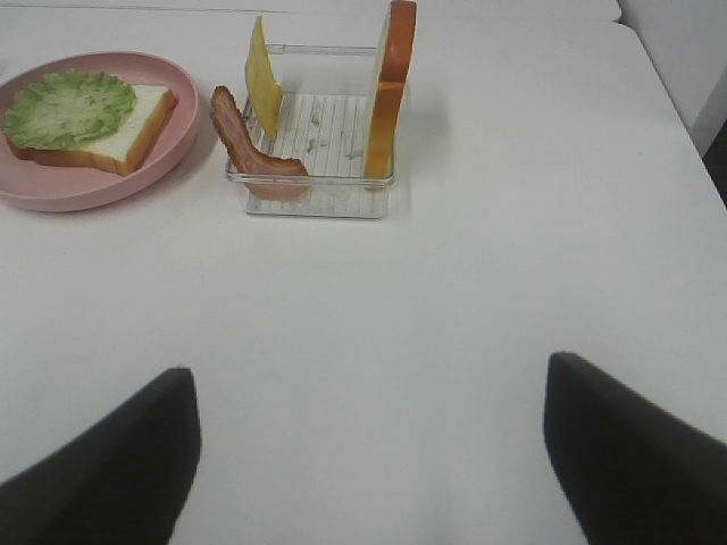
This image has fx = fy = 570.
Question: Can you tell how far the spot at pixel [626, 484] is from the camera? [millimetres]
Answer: 89 millimetres

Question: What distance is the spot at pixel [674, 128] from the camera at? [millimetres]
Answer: 549 millimetres

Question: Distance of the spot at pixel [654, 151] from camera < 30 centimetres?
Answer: No

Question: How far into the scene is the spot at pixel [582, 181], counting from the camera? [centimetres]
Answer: 50.3 centimetres

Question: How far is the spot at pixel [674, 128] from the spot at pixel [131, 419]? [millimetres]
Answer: 584 millimetres

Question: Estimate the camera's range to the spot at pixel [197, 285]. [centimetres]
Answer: 43.2 centimetres

